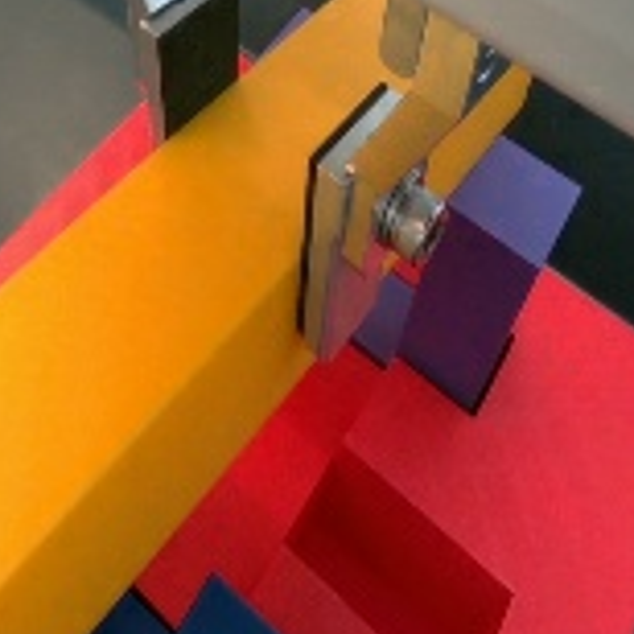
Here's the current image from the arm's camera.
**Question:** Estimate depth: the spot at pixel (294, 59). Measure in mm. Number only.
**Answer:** 154

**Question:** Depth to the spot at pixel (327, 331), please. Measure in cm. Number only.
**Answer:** 13.0

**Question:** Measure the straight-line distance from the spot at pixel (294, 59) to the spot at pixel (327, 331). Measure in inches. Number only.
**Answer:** 2.1

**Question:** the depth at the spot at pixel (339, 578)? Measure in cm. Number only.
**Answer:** 23.7

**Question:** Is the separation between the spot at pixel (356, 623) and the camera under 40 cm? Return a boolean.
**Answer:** True

